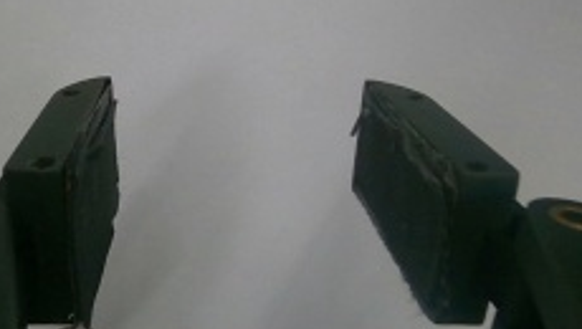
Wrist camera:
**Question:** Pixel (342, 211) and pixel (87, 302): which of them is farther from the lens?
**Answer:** I think pixel (342, 211).

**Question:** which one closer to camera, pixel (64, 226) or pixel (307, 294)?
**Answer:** Pixel (64, 226) sits closer.

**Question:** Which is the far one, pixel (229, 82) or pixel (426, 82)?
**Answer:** Pixel (426, 82).

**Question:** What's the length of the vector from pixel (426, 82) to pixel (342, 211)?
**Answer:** Best guess: 2.1 inches.

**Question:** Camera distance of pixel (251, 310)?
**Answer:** About 5.5 inches.

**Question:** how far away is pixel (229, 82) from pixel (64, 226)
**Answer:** Best guess: 3.5 inches.

